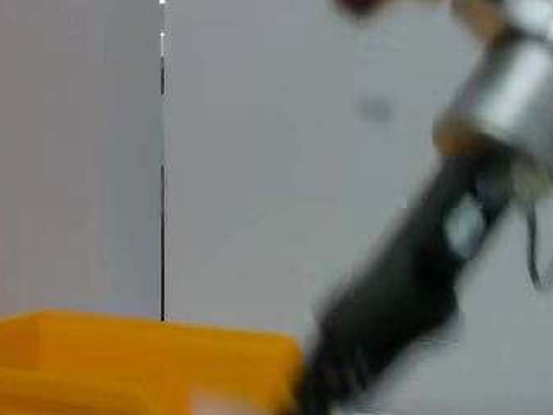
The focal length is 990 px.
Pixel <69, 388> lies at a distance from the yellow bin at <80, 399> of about 0.8 cm.
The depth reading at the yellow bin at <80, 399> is 46.2 cm.
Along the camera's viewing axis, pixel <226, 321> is 91.3 cm out.
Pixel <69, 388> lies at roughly 46.5 cm from the camera.
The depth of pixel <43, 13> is 74.6 cm.
